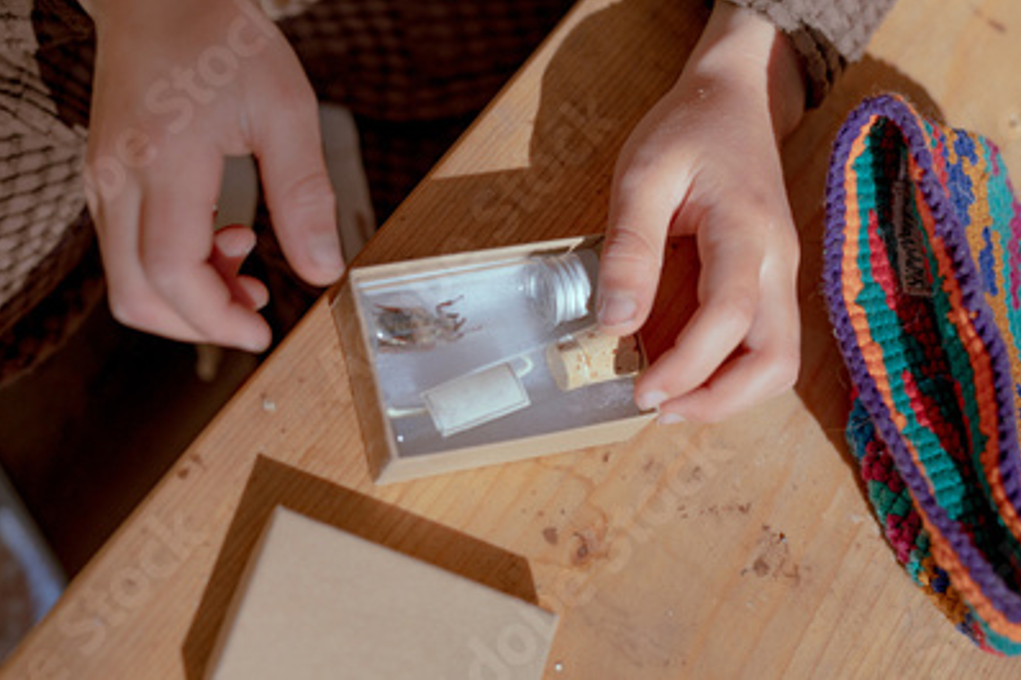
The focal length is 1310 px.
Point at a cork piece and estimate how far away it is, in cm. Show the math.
Pixel: (593, 360)
Edge pixels: (547, 365), (640, 352)
Span in the image = sqrt((640 - 547)^2 + (365 - 352)^2) = 94 px
Physical span ≈ 3.3 cm
Distance from the camera = focal length * physical span / span in the image = 1310 * 3.3 / 94 = 46.0 cm
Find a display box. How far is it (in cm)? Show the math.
Pixel: (483, 360)
Edge pixels: (347, 363), (642, 352)
Span in the image = sqrt((642 - 347)^2 + (363 - 352)^2) = 295 px
Physical span ≈ 10.4 cm
Distance from the camera = focal length * physical span / span in the image = 1310 * 10.4 / 295 = 46.2 cm
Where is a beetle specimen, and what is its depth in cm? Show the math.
Pixel: (416, 327)
Edge pixels: (375, 329), (465, 322)
Span in the image = sqrt((465 - 375)^2 + (329 - 322)^2) = 90 px
Physical span ≈ 3.2 cm
Distance from the camera = focal length * physical span / span in the image = 1310 * 3.2 / 90 = 46.6 cm
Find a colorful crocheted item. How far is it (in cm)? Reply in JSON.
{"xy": [958, 368], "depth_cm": 45.9}
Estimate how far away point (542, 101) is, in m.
0.490
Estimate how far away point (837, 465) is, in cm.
46.9
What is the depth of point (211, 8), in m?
0.446
